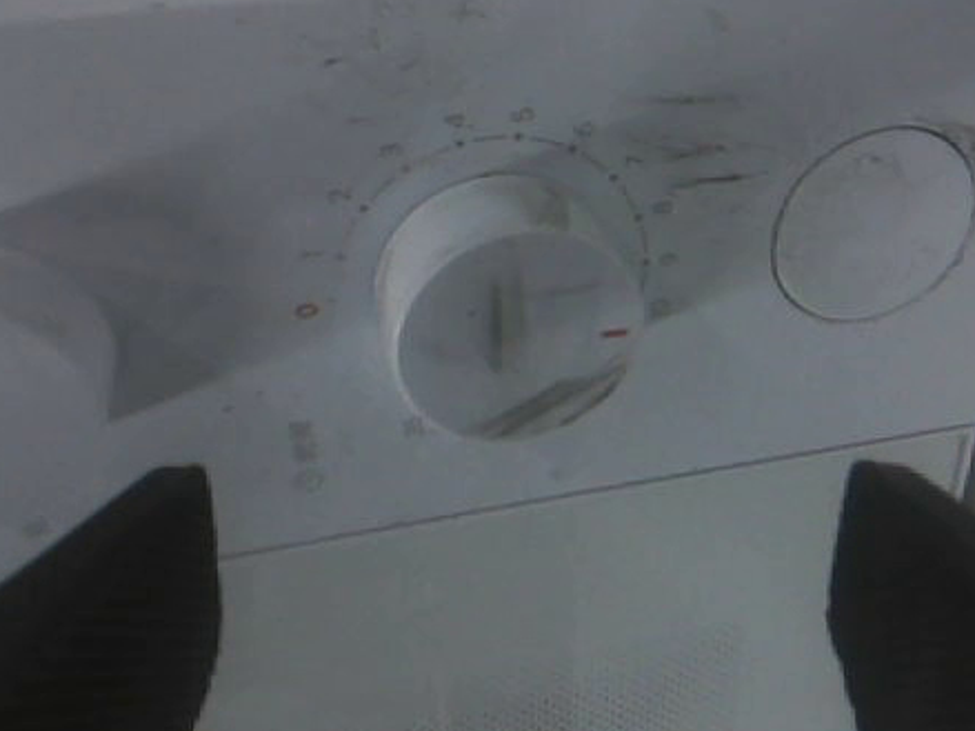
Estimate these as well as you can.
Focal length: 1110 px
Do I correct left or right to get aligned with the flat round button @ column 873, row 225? It's right for the flat round button @ column 873, row 225.
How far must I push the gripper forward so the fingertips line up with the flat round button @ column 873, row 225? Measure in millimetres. 68mm along the approach axis.
